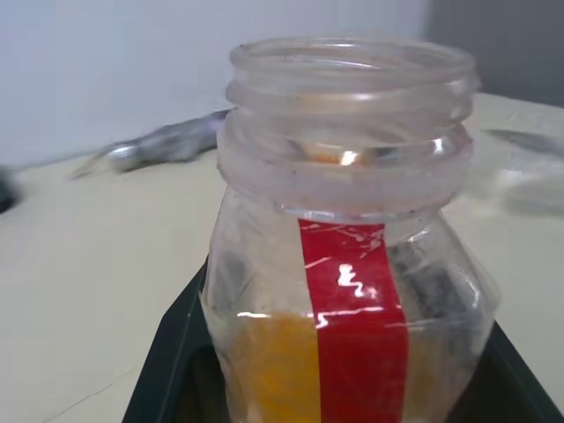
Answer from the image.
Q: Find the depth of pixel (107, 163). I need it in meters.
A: About 0.450 m
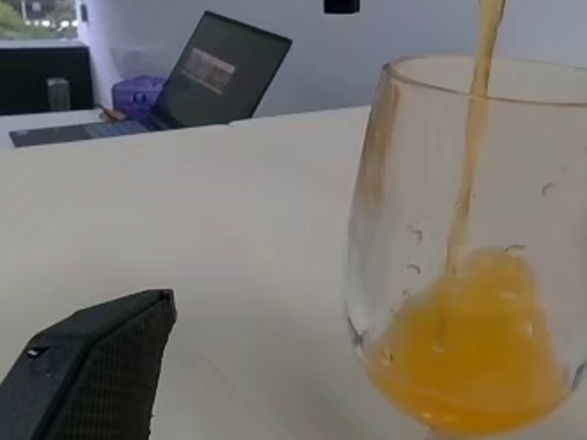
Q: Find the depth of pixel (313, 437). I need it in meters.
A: About 0.302 m
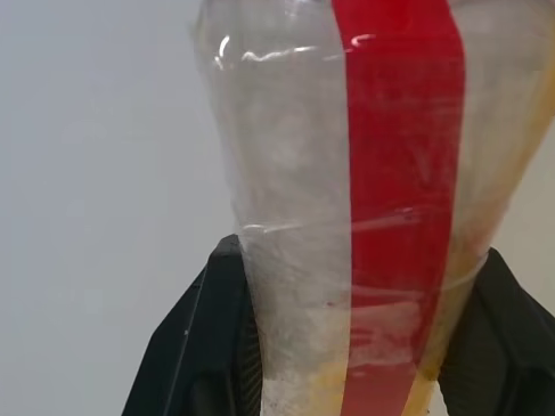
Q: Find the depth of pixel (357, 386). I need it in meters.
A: About 0.075 m
